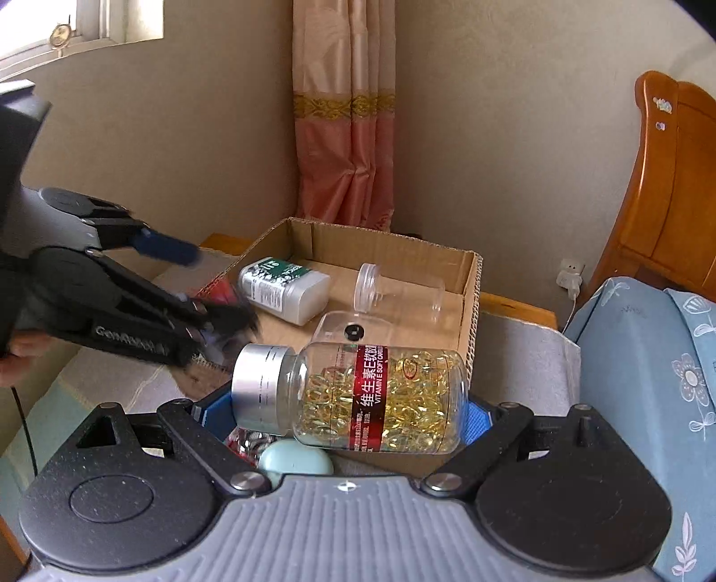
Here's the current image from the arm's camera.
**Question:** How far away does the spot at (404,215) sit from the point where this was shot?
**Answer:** 106cm

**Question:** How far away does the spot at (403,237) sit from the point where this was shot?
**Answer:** 38cm

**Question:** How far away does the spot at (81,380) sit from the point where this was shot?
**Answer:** 29cm

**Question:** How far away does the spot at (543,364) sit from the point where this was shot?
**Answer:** 33cm

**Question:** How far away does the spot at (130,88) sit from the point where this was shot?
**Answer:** 32cm

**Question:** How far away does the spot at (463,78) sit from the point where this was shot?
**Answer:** 72cm

